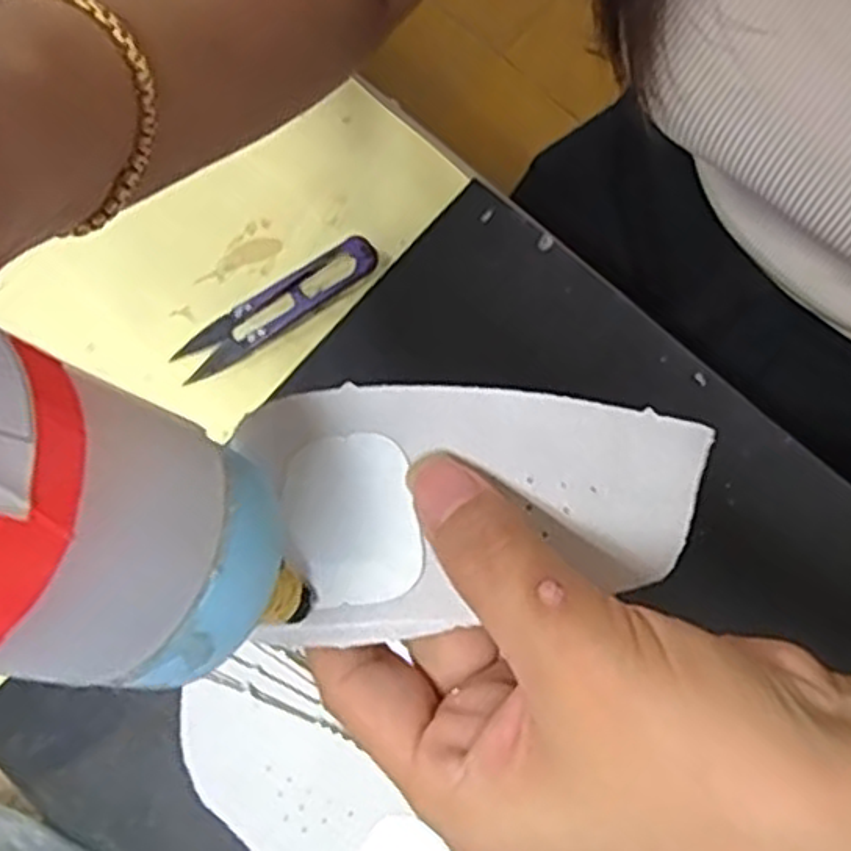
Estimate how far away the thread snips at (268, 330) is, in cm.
40.3
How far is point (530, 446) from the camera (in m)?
0.208
